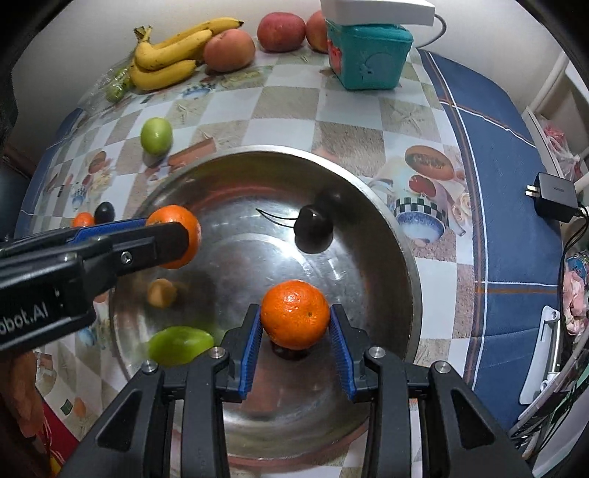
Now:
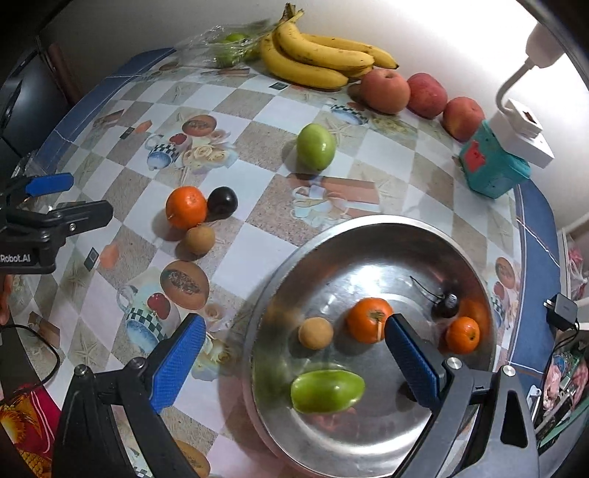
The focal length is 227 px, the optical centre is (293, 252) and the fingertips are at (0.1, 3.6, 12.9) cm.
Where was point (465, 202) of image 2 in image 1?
[339, 105]
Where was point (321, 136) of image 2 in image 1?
[153, 126]
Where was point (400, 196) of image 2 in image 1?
[239, 134]
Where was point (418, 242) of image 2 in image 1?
[247, 169]
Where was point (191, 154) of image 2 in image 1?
[92, 188]
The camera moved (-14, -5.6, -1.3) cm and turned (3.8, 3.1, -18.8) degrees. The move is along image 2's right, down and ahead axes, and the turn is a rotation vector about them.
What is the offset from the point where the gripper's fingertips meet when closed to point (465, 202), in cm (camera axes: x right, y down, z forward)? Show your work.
Same point in image 1: (339, 105)
Lens distortion: too large to triangulate
Depth by eye ≈ 22.4 cm
Right of the camera ≈ 22.1 cm
Down from the camera ≈ -6.6 cm
From the fingertips = (right, down, depth) - fingertips = (22.1, -6.6, 22.4) - (0.1, 3.6, 12.9) = (22.0, -10.2, 9.5) cm
Between the fingers? no
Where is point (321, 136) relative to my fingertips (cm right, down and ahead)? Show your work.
Same point in image 1: (153, 126)
Lens distortion: too large to triangulate
Depth by eye ≈ 19.6 cm
Right of the camera ≈ 2.7 cm
Down from the camera ≈ -11.2 cm
From the fingertips = (right, down, depth) - fingertips = (2.7, -11.2, 19.6) - (0.1, 3.6, 12.9) = (2.6, -14.8, 6.7) cm
Between the fingers? no
